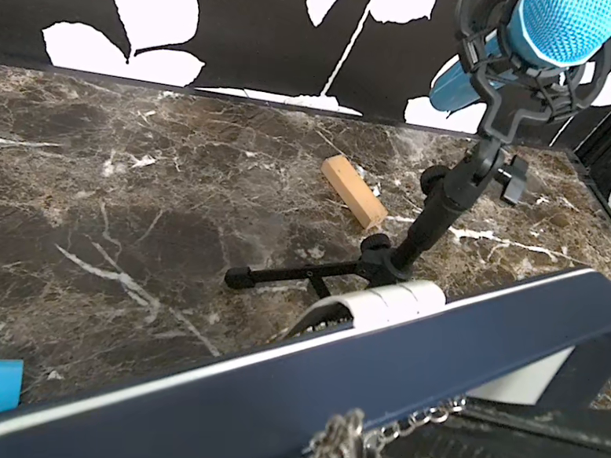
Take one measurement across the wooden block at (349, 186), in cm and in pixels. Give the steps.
Physical size ≈ 7.8 cm
Endpoints: (328, 158), (379, 225)
Size in the image = √((379 − 328)² + (225 − 158)²) = 84 px
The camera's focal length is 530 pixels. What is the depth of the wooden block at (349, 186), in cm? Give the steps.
Depth = focal length × physical size ÷ size in the image = 530 × 7.8 ÷ 84 = 49.2 cm
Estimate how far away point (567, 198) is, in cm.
70.0
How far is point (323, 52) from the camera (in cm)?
56.3
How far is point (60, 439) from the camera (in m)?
0.102
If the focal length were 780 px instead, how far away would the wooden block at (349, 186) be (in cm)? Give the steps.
Depth = focal length × physical size ÷ size in the image = 780 × 7.8 ÷ 84 = 72.4 cm
